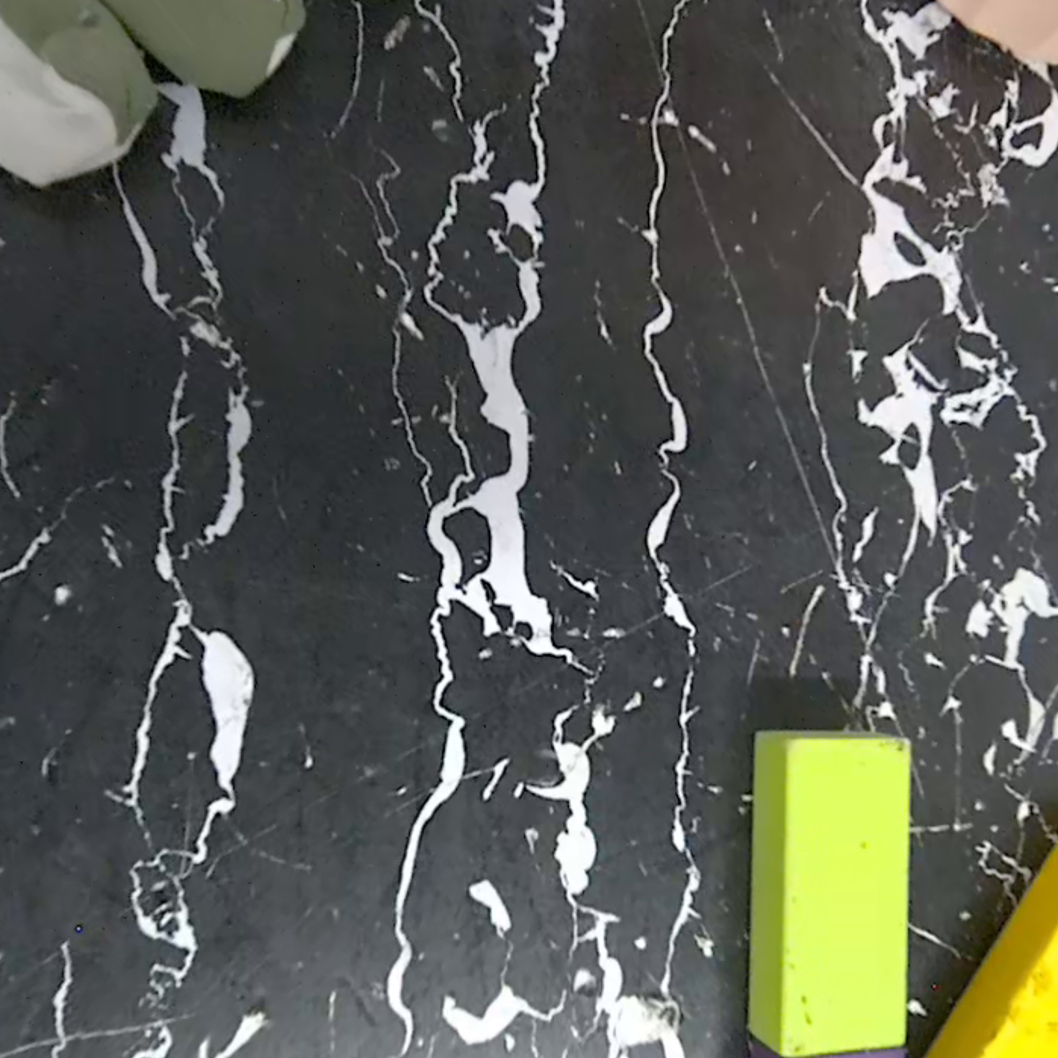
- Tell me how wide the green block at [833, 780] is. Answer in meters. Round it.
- 0.03 meters.
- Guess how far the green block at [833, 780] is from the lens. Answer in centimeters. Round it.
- 21 centimeters.
